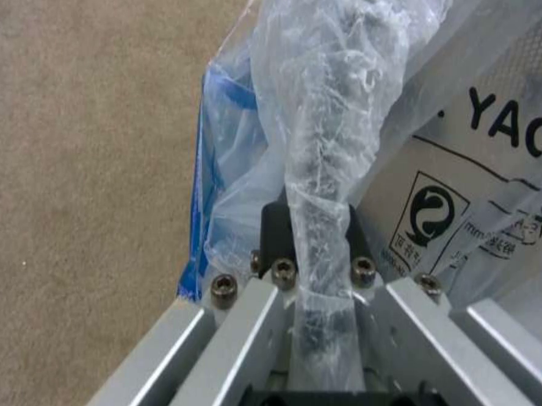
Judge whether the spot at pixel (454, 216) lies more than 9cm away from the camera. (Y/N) Y.
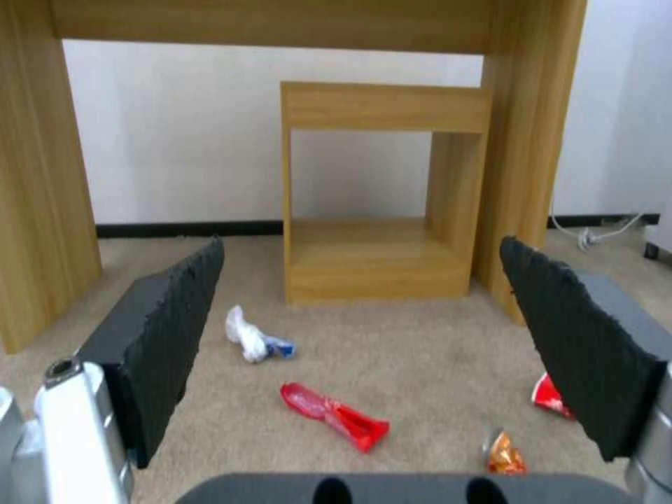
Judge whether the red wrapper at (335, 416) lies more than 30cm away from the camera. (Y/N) Y.
